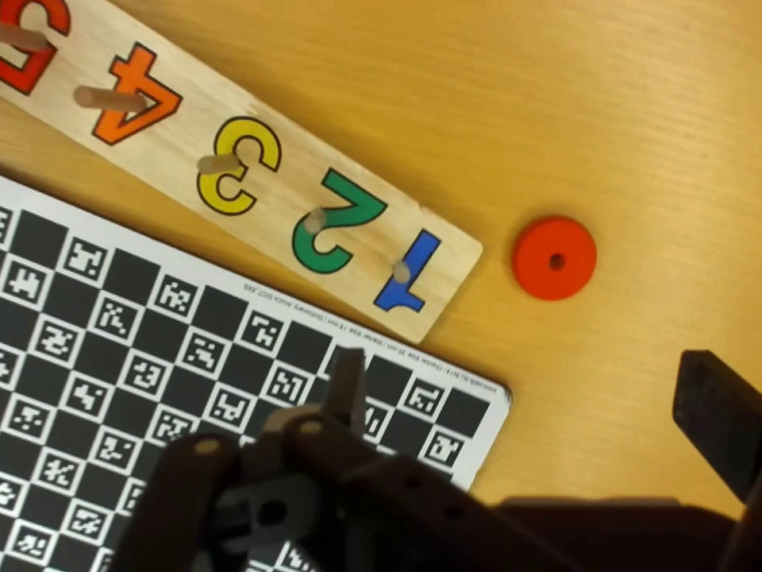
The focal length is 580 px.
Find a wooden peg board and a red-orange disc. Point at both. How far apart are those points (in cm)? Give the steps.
Wooden peg board: at (204, 117), depth ≈ 23.0 cm
Red-orange disc: at (556, 249), depth ≈ 25.0 cm
Offset in the image plane ≈ 15.3 cm
Depth offset = 25.0 − 23.0 = 2.0 cm
Distance = √(offset in the image plane² + depth offset²) = √(15.3² + 2.0²) = 15.4 cm
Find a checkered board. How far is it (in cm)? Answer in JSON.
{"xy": [94, 346], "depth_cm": 25.8}
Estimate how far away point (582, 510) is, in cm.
9.5
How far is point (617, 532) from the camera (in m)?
0.089
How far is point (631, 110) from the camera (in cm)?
24.3
